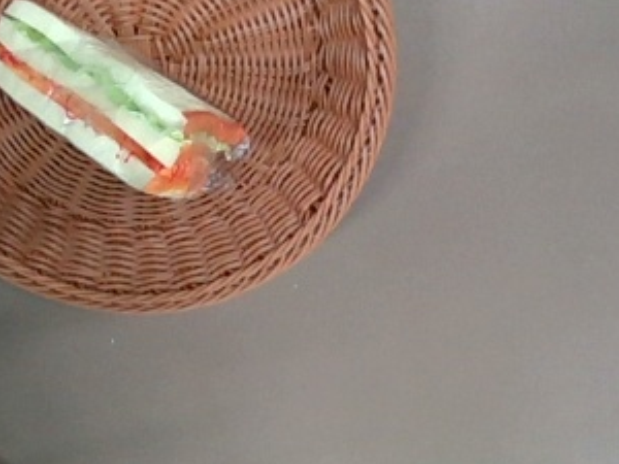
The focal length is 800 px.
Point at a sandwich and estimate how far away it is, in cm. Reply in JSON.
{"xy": [114, 102], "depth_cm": 41.7}
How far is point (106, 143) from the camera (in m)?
0.42
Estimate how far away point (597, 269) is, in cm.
55.2
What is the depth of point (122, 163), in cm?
41.9
